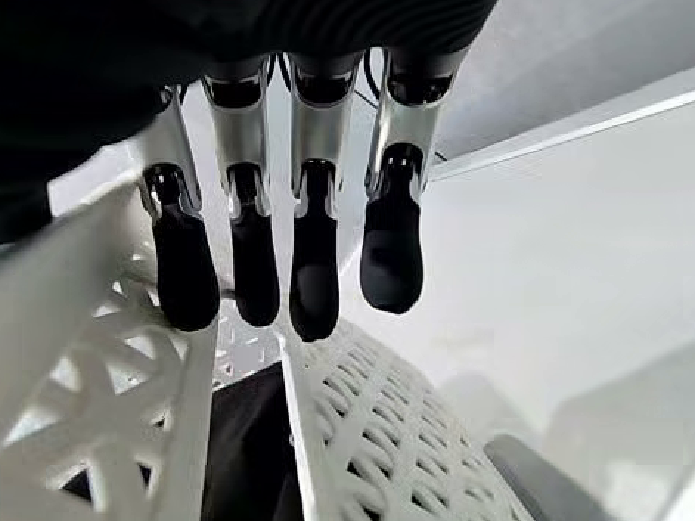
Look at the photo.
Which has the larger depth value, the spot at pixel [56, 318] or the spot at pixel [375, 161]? the spot at pixel [375, 161]
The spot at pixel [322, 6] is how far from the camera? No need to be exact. 65 millimeters
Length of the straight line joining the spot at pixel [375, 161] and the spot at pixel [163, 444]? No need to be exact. 87 millimeters
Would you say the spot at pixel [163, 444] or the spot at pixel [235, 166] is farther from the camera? the spot at pixel [235, 166]
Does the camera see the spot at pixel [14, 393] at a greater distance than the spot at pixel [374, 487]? no
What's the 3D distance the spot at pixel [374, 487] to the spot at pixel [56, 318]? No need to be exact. 67 millimeters
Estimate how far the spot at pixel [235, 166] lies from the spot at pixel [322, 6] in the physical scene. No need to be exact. 67 millimeters
